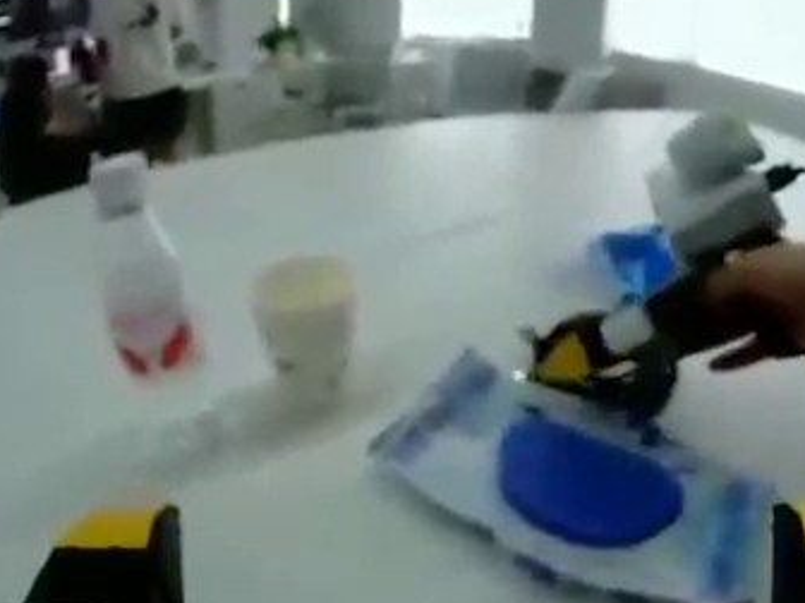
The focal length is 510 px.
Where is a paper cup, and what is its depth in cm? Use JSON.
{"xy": [300, 297], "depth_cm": 30.1}
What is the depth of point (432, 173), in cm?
79.7
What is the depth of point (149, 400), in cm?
30.2
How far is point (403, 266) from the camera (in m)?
0.497
